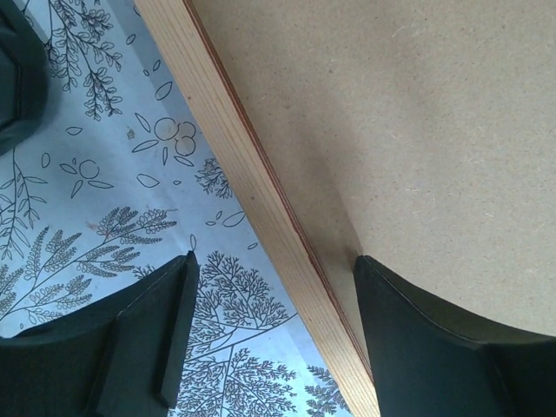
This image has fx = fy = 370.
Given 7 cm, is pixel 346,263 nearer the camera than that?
No
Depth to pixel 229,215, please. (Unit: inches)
6.2 in
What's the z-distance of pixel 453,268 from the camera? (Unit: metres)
0.153 m
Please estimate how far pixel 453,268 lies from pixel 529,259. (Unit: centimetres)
3.1 cm
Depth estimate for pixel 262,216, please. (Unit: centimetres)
13.3 cm
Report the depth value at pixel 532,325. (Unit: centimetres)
15.9 cm
